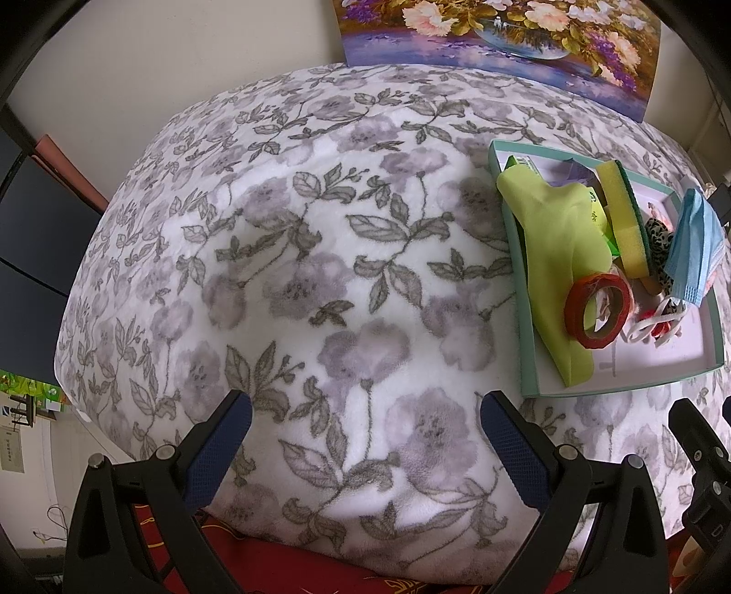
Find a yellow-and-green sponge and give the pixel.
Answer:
(627, 219)

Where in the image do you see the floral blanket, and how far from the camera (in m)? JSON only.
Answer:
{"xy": [297, 257], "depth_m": 0.241}

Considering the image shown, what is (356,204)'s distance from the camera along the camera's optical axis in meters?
0.249

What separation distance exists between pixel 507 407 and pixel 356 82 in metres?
0.477

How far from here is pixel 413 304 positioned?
8.26 inches

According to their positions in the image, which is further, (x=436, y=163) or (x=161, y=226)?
(x=161, y=226)

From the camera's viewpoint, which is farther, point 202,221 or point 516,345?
point 202,221

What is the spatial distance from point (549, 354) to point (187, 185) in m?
0.481

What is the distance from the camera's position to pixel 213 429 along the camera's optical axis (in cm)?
7.6

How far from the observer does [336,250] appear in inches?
9.32

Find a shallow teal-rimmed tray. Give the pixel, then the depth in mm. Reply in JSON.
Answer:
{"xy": [519, 275], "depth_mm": 184}

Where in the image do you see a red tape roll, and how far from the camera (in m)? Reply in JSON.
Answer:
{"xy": [596, 310], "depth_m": 0.155}

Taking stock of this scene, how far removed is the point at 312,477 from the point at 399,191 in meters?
0.256

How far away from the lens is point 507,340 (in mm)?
189

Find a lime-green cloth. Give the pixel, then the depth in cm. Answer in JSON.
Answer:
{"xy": [554, 238], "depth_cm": 14.6}

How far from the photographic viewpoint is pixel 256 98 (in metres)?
0.381

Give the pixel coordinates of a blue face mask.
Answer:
(694, 251)

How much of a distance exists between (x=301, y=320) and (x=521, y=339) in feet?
0.561

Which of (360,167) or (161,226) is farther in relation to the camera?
(161,226)

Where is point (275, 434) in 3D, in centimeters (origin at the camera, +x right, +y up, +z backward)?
(-6.9, -9.4, -19.6)

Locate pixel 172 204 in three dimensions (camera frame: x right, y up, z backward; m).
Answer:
(-0.280, 0.160, -0.316)

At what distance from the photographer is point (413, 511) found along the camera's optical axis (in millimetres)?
161

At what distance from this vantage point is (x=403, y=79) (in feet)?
1.054
